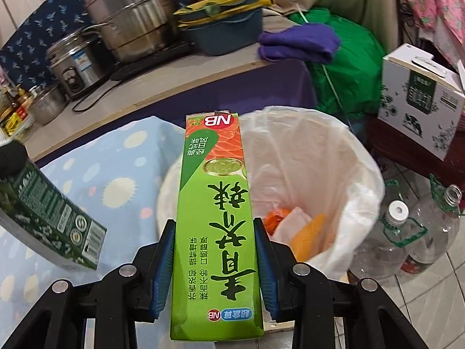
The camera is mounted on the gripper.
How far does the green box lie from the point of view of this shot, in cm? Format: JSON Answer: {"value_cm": 10.8}
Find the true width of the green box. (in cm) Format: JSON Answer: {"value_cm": 3.8}
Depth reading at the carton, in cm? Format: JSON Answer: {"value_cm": 12.3}
